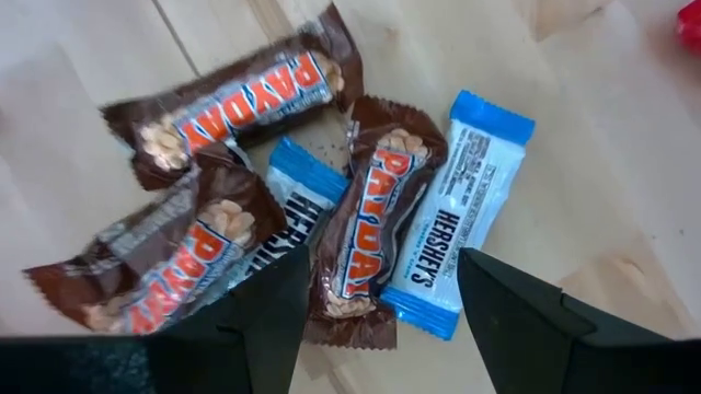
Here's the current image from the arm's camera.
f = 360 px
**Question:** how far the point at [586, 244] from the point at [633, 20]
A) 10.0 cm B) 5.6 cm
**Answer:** A

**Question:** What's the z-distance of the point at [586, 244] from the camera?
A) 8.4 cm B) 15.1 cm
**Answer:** B

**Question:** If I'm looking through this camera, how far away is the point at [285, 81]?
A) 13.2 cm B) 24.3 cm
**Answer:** A

